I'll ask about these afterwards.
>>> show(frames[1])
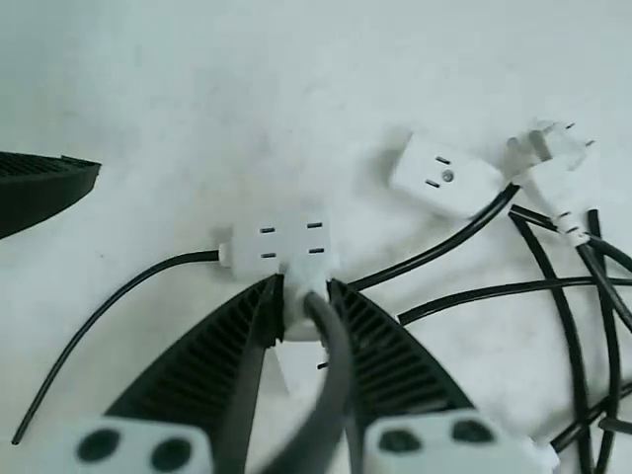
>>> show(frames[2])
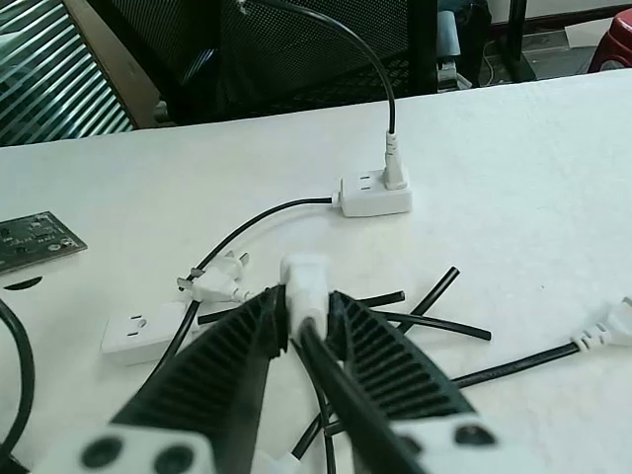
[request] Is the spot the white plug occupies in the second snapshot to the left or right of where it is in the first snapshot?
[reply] left
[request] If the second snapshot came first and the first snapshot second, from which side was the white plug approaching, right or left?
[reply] left
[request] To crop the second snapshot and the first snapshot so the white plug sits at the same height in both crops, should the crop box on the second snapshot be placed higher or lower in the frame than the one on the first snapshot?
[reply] lower
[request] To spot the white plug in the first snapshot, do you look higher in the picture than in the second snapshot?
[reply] yes
